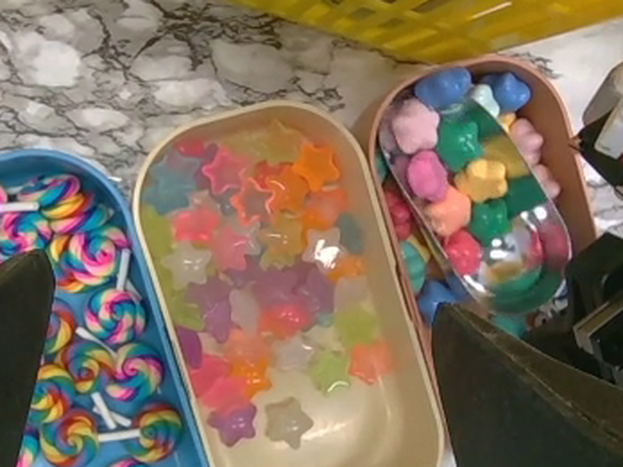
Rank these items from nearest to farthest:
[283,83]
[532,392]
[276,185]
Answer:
[532,392] < [276,185] < [283,83]

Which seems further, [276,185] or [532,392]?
[276,185]

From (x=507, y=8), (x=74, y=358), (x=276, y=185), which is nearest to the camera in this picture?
(x=507, y=8)

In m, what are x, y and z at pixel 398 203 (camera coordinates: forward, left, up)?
(0.330, -0.040, 0.014)

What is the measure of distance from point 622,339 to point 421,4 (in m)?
0.148

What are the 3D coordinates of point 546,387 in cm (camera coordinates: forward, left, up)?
(9.9, -3.2, -2.1)

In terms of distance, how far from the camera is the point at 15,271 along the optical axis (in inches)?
5.39

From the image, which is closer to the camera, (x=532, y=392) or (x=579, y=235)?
(x=532, y=392)

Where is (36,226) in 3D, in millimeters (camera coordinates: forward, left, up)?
(284, 114, 3)

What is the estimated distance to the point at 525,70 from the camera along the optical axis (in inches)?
13.08

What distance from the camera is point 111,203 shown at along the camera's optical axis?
0.293m

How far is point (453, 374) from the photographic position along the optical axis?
13.7cm

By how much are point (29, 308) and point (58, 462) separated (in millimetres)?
177

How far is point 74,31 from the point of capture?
311mm

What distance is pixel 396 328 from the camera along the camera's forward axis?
0.321m

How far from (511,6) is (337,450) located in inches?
8.29

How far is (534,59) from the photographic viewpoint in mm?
380

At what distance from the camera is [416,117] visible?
0.321 m

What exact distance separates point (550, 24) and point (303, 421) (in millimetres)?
200

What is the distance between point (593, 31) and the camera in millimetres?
391

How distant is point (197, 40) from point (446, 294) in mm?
169

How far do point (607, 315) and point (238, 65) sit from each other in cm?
19.8

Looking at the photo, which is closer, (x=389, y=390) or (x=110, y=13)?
(x=110, y=13)
